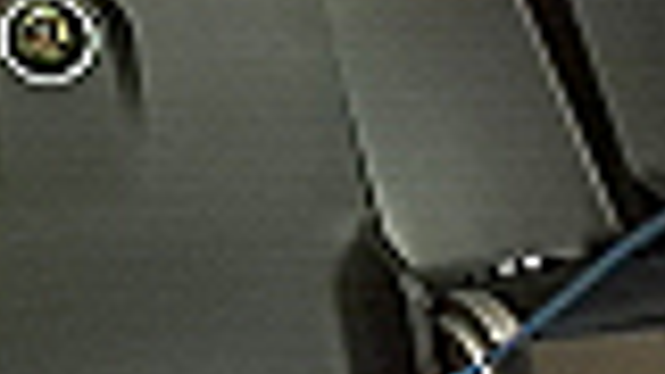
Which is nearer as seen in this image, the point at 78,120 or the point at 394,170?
the point at 78,120

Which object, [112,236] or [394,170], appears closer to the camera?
[112,236]

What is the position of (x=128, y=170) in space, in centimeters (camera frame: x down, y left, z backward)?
(-1.0, 11.4, -42.3)

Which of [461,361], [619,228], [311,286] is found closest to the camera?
[461,361]

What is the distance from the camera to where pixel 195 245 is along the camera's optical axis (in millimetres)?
422

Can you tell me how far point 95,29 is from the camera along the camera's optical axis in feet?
1.40

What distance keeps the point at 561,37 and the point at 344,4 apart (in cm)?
16.3

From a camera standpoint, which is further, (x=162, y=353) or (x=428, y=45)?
(x=428, y=45)

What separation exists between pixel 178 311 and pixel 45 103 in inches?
5.38

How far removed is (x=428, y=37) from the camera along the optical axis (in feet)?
1.75

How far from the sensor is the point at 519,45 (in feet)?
1.82

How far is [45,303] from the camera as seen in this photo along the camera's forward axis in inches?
15.75

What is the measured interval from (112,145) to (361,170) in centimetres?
14.5

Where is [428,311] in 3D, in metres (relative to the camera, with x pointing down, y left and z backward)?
(0.064, -0.049, -0.395)

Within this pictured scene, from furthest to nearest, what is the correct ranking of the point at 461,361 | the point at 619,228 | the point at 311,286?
1. the point at 619,228
2. the point at 311,286
3. the point at 461,361

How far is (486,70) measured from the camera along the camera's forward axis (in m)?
0.54

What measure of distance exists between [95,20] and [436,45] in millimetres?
236

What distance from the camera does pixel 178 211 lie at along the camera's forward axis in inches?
16.73

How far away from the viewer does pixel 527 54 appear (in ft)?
1.82

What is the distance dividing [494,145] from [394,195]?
86 mm

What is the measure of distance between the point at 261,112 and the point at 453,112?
143 mm

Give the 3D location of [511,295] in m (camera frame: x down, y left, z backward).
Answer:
(0.054, -0.090, -0.382)

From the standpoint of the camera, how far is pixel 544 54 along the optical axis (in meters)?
0.56
